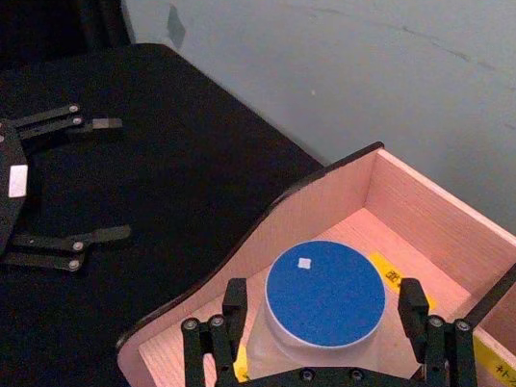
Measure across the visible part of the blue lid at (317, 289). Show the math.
True size ≈ 4.6 cm
Edge pixels: (272, 266), (378, 320)
Apparent size = sqrt((378 - 272)^2 + (320 - 266)^2) = 119 px
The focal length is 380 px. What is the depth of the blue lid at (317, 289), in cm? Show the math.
Distance = focal length * true size / apparent size = 380 * 4.6 / 119 = 14.7 cm
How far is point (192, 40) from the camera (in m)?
0.606
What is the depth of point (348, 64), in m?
0.368
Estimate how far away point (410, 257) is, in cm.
25.2
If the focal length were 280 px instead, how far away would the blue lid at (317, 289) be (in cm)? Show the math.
Distance = focal length * true size / apparent size = 280 * 4.6 / 119 = 10.8 cm
